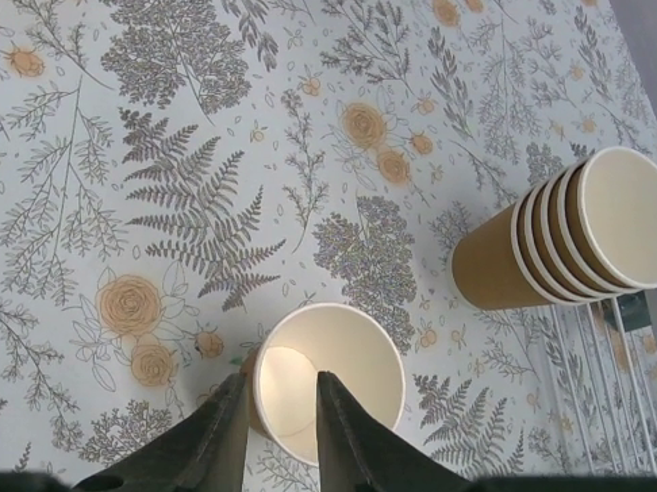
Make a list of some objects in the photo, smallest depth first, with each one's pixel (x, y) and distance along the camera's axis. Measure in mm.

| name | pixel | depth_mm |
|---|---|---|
| brown paper cup | [561, 238] | 312 |
| brown paper cup | [548, 252] | 323 |
| brown paper cup | [341, 339] | 326 |
| brown paper cup | [527, 227] | 335 |
| brown paper cup | [487, 272] | 382 |

